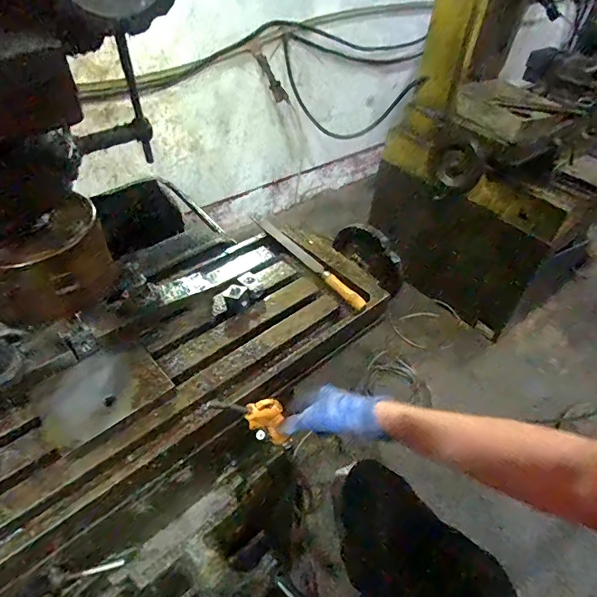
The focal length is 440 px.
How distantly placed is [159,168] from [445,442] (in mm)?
1714

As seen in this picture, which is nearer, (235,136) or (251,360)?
(251,360)

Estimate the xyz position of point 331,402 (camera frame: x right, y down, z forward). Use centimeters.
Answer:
(3.9, 12.5, 52.7)

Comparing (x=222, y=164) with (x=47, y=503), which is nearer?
(x=47, y=503)

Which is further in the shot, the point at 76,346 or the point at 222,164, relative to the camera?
the point at 222,164

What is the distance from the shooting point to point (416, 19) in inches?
83.23

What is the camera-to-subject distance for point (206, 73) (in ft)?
5.372

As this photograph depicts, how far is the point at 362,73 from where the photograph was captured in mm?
2221

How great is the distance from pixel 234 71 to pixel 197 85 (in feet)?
0.517

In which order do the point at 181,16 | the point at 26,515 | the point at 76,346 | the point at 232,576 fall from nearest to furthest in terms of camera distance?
the point at 26,515, the point at 76,346, the point at 232,576, the point at 181,16

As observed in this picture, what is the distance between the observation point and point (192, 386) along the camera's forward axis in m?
0.522

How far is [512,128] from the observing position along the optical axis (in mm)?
1109

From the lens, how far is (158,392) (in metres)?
0.502

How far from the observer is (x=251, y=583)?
22.50 inches

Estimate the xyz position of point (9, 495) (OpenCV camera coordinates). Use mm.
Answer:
(-282, 193, 430)

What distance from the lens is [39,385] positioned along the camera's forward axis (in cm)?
50.3

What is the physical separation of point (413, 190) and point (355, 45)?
0.821 metres

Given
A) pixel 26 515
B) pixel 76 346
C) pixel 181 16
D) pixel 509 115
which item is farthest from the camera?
pixel 181 16

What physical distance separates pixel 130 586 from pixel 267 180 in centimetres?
197.7

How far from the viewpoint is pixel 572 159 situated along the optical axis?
4.330 ft

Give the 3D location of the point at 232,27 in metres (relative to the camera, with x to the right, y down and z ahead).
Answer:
(-0.253, -1.039, 1.674)

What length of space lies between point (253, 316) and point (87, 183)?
130.9cm

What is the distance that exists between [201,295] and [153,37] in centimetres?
127.3
